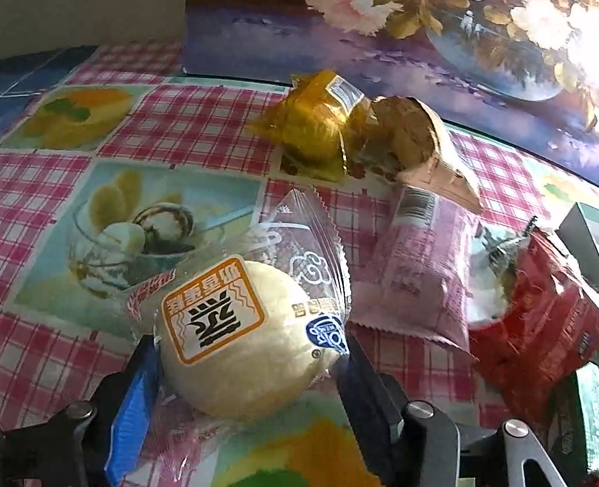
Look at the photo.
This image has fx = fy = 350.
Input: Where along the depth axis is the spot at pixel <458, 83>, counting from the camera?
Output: roughly 29.3 cm
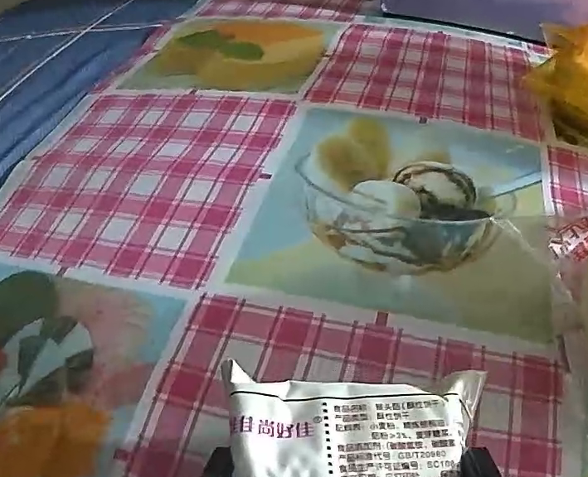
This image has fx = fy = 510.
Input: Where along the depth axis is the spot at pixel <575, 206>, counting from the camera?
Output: roughly 19.8 cm
